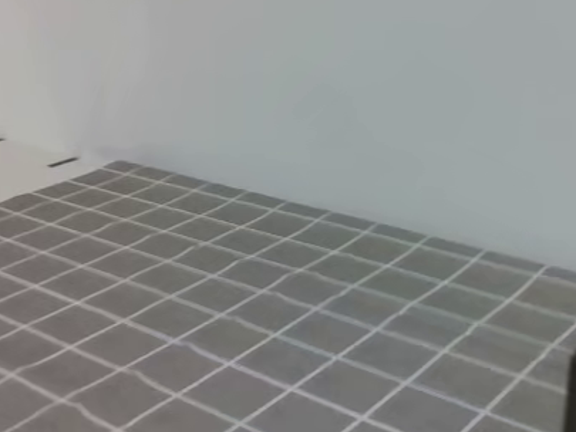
What is the depth value of the point at (177, 417) in metres? About 0.440 m from the camera.
distance from camera to the point at (71, 427) in metres? 0.440 m or so.
What distance is the point at (316, 60) from the camera at in metres? 0.658 m.
depth of the point at (488, 301)
Use metres. 0.534 m, roughly.
Okay, the point at (455, 276) versus the point at (22, 392): which one's closer to the camera? The point at (22, 392).
How far does the point at (36, 371) lie from the point of view of this shot in metres? Around 0.493 m.
